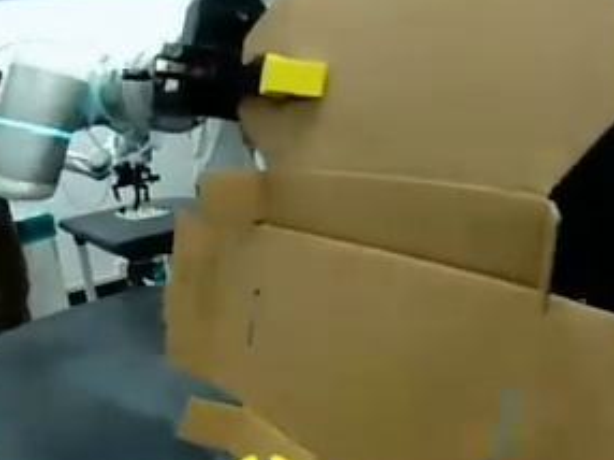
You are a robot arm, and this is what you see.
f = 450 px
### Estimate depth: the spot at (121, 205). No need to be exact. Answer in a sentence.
The camera is separated from the spot at (121, 205) by 197 cm.

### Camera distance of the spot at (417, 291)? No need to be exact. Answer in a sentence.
From the viewpoint of this photo, the spot at (417, 291) is 21 cm away.

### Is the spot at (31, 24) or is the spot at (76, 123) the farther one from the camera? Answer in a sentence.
Of the two, the spot at (31, 24) and the spot at (76, 123), the farther is the spot at (31, 24).

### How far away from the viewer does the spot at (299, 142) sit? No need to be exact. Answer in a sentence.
Judging by eye, the spot at (299, 142) is 28 cm from the camera.

